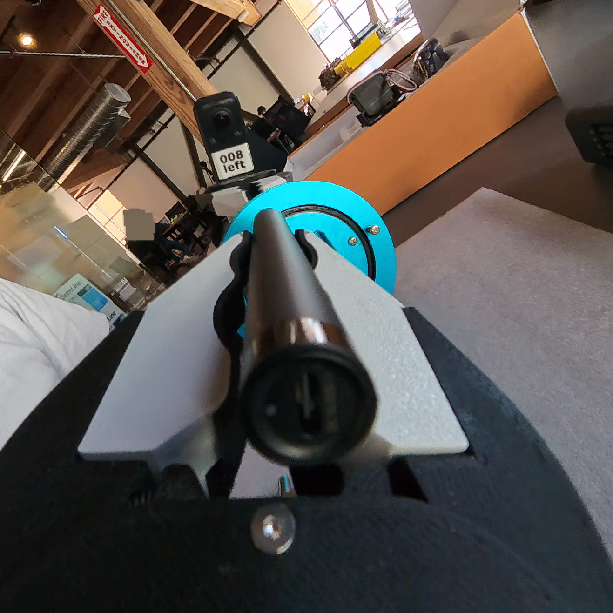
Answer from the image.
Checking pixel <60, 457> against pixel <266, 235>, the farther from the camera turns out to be pixel <266, 235>.
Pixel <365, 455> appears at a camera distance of 69 millimeters.
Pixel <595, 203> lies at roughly 222 millimeters from the camera.
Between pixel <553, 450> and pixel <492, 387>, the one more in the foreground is pixel <492, 387>.
